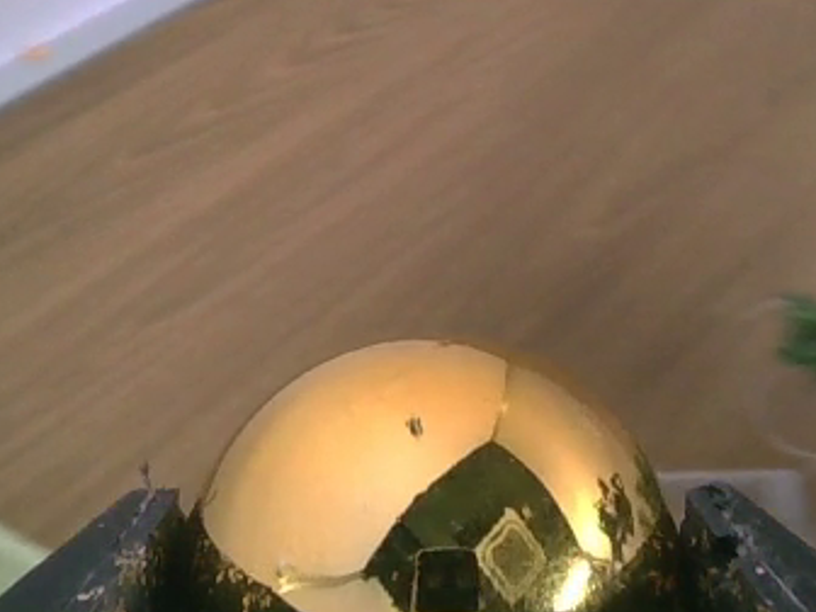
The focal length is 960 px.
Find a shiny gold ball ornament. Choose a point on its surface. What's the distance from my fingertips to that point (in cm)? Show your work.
Where the fingertips would meet: at (431, 548), depth ~ 9.5 cm
Shiny gold ball ornament: at (431, 567), depth ~ 7.8 cm
Ahead = object depth - fingertip depth = 7.8 - 9.5 = -1.7 cm
Right of the fingertips ~ 0.0 cm
Down from the fingertips ~ -0.5 cm
Total distance = sqrt(ahead**2 + right**2 + down**2) = sqrt((-1.7)**2 + 0.0**2 + (-0.5)**2) = 1.8 cm
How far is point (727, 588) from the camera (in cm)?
8.1
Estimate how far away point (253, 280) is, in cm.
41.9
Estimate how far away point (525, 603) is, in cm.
7.8
